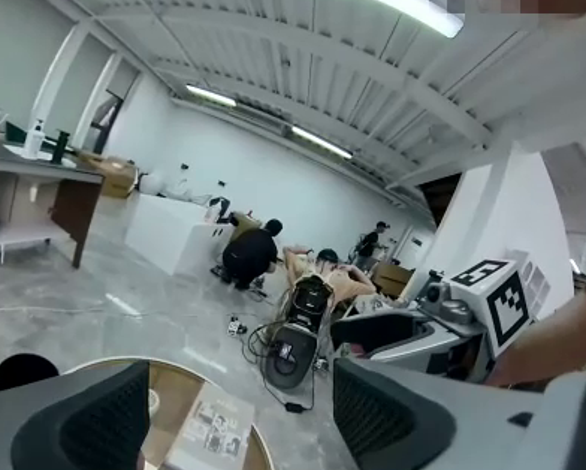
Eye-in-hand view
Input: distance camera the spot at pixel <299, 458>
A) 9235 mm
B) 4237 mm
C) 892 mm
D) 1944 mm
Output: C
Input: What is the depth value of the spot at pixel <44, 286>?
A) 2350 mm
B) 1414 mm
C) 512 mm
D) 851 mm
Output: D
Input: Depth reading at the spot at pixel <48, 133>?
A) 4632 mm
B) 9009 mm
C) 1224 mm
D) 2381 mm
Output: D
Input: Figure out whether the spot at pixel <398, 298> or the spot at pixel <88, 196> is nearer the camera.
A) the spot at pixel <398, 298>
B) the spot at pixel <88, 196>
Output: B
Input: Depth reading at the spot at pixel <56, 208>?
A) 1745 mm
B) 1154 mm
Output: B
